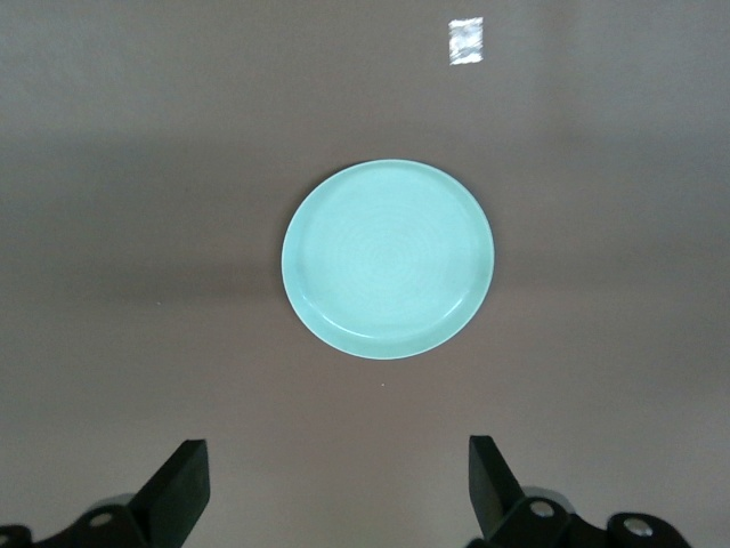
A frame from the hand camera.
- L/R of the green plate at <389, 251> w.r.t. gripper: right
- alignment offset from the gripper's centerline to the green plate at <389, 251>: 1.1 inches to the right and 2.6 inches up
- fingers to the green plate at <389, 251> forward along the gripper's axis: 9.4 inches
